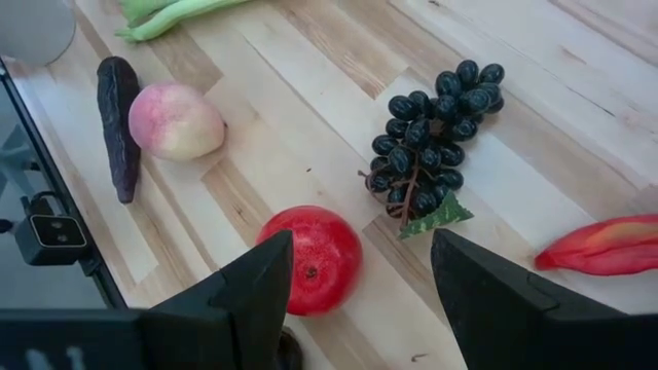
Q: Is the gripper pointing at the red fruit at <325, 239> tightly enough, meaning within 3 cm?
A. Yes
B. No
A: B.
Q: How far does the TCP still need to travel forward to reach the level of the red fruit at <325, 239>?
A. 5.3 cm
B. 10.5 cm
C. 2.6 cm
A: B.
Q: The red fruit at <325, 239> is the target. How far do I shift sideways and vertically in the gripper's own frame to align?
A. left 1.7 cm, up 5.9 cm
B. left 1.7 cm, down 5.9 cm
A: B.
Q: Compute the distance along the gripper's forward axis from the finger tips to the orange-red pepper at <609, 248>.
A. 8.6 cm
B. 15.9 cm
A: A.
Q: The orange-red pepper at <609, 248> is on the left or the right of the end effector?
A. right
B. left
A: A.
